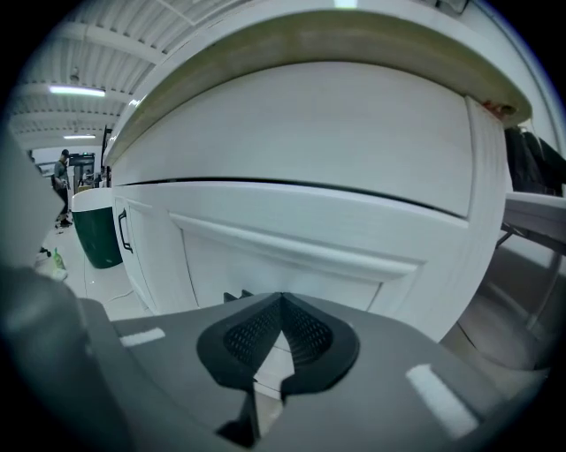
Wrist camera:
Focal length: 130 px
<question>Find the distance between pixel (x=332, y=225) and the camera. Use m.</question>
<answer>0.086m</answer>
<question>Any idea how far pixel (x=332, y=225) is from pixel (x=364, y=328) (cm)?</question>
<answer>6.5cm</answer>
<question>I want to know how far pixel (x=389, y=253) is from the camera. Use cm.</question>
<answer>7.5cm</answer>
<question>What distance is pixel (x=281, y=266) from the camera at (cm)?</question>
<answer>10.7cm</answer>
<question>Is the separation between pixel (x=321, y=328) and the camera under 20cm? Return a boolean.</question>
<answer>true</answer>
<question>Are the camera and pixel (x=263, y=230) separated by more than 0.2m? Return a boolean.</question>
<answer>false</answer>
